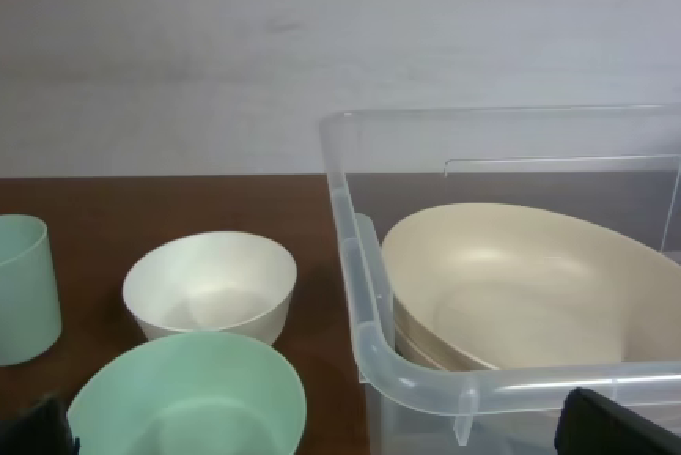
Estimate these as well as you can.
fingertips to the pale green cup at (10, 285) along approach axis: 19.8cm
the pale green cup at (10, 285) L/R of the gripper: Left
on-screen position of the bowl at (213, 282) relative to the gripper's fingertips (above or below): Above
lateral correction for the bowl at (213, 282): Left
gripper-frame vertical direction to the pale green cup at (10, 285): Down
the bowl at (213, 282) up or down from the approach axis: Down
